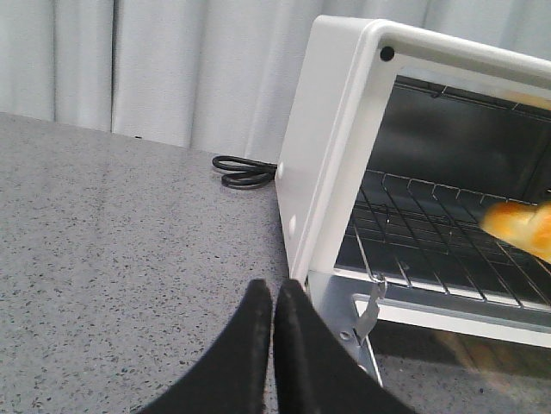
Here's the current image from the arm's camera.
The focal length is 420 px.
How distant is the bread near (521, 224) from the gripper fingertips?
0.251 m
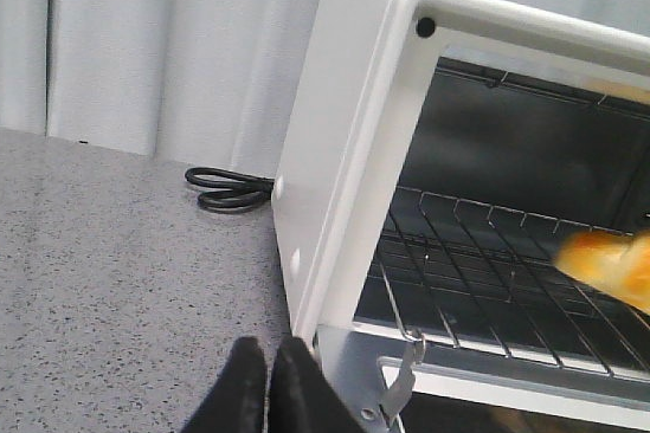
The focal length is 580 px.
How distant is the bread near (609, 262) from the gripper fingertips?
0.252 m
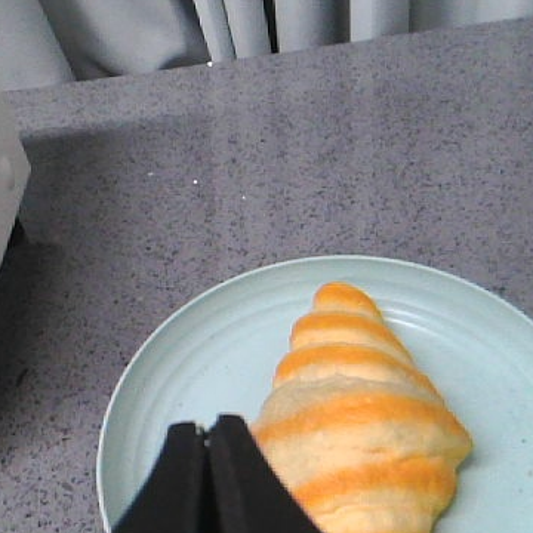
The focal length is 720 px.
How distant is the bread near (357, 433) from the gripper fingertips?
0.167 m
